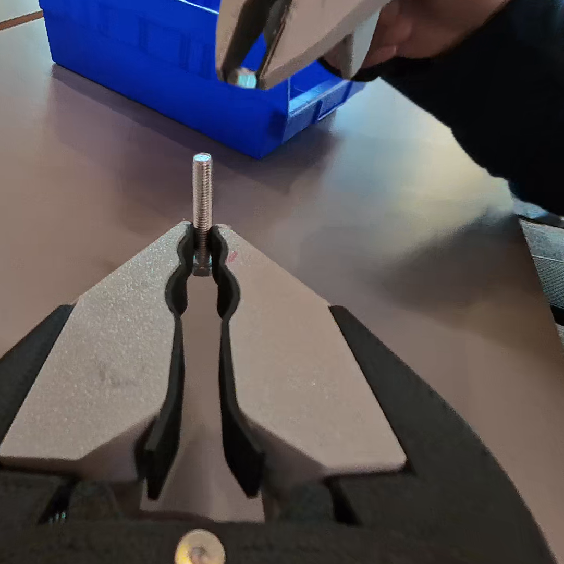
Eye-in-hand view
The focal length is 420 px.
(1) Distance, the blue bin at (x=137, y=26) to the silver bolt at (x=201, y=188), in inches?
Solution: about 11.8in
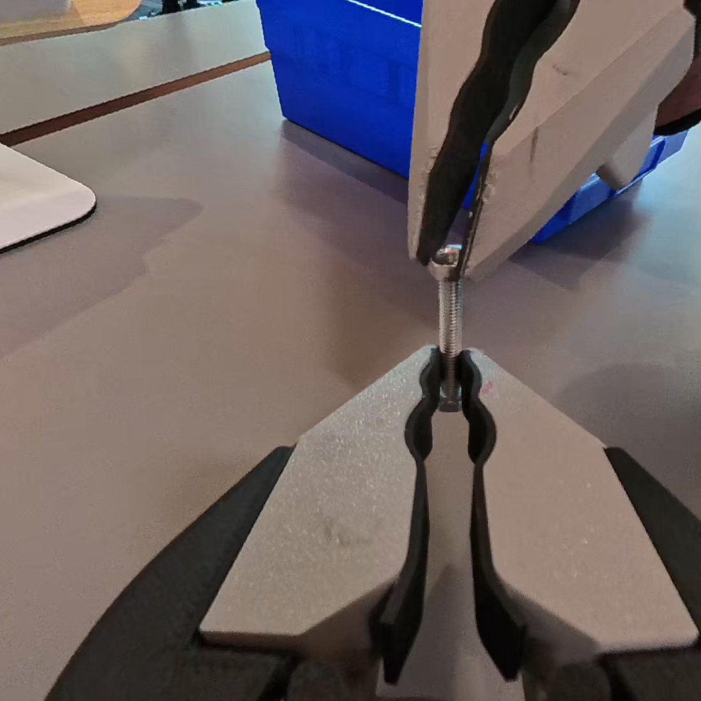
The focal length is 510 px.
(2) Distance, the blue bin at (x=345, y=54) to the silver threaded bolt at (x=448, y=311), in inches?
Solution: about 12.7in
